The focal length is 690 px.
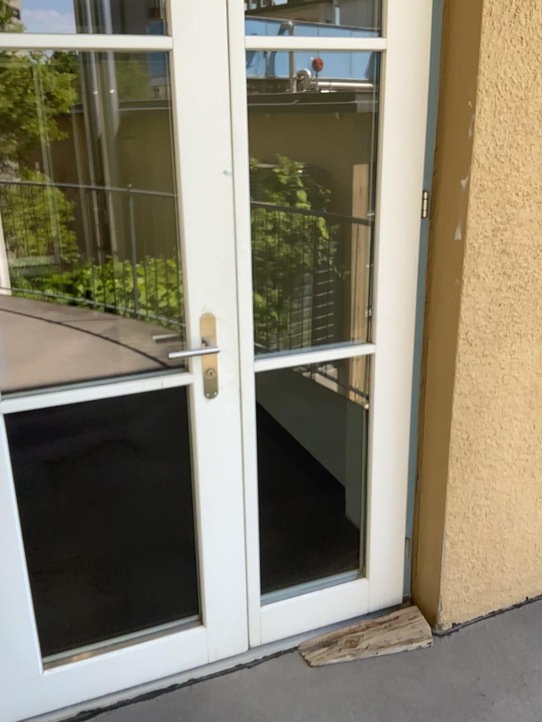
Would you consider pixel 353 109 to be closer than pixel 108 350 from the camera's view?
No

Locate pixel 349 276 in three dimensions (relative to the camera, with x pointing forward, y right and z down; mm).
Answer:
(2810, 321, -343)

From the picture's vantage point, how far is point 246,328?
1.79 m

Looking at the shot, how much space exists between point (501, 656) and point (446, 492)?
1.71 ft

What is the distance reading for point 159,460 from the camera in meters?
3.19

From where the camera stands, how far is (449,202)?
1.80 m

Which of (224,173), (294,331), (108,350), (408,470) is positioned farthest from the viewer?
(294,331)

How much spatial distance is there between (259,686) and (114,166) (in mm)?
3559

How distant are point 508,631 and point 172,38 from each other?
1939 mm

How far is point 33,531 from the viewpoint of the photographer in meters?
2.75

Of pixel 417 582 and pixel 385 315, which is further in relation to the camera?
pixel 417 582

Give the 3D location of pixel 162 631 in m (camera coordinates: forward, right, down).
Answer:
(2.01, -0.31, 0.78)

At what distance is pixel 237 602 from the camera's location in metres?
2.02

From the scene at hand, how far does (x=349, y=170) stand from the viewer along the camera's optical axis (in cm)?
269

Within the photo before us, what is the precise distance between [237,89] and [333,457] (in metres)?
1.81

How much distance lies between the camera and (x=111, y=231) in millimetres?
4669

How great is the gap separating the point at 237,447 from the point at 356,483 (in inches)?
19.6

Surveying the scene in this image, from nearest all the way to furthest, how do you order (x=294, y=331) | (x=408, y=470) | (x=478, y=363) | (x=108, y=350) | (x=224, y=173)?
(x=224, y=173), (x=108, y=350), (x=478, y=363), (x=408, y=470), (x=294, y=331)

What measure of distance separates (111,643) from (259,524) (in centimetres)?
90

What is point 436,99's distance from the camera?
179 cm

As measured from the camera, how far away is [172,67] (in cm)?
151

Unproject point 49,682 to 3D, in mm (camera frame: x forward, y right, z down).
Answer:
(1862, -586, 853)

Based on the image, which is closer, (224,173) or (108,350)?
(224,173)
